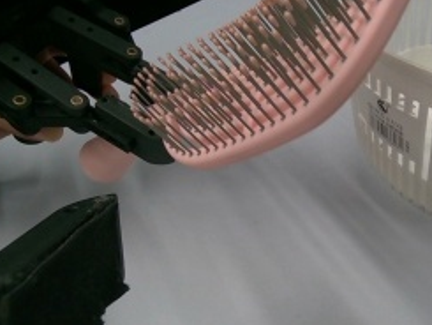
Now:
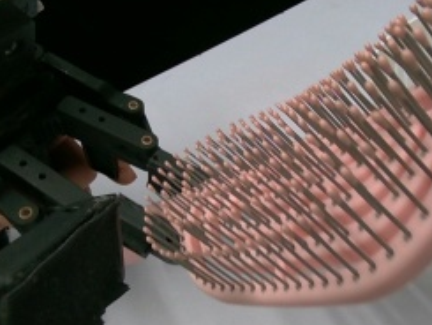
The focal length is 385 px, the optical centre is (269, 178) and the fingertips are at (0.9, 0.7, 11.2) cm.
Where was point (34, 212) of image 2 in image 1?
[27, 100]
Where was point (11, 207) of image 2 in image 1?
[5, 94]
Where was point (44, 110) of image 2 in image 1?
[35, 16]
